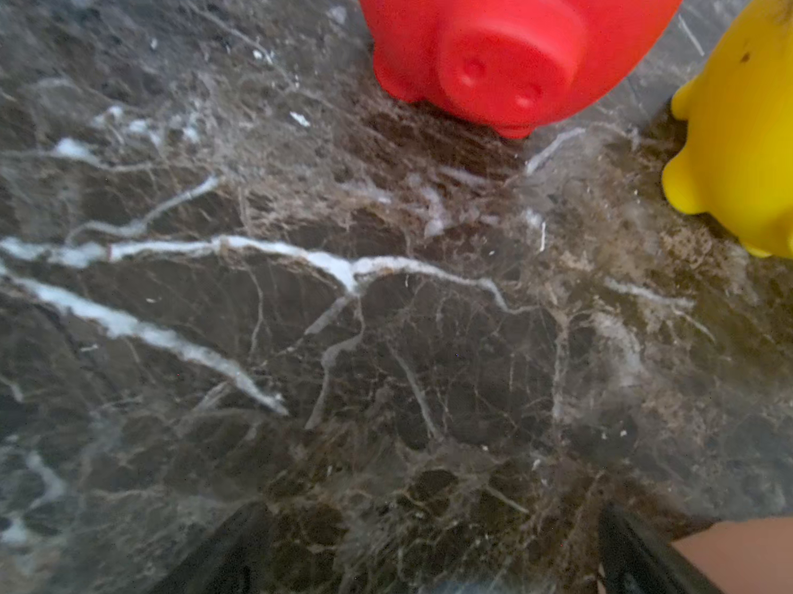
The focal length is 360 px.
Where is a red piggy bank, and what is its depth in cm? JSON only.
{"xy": [512, 63], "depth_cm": 9.0}
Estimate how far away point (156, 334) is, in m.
0.108
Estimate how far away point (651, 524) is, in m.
0.137
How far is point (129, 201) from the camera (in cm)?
11.3
